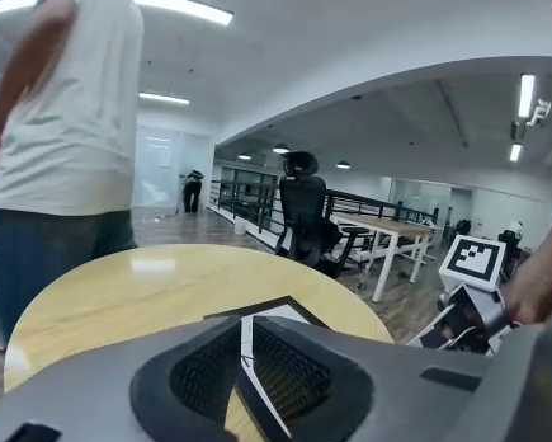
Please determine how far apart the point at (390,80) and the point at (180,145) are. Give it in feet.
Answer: 18.0 ft
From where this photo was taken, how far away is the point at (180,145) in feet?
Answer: 17.0 ft
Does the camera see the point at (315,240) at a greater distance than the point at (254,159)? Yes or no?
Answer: No
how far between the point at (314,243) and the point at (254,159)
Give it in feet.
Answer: 18.7 ft
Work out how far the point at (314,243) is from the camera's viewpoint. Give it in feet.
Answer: 4.3 ft
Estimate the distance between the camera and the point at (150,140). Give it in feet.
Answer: 15.3 ft
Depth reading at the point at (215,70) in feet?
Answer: 12.8 ft
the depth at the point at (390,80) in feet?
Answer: 5.1 ft
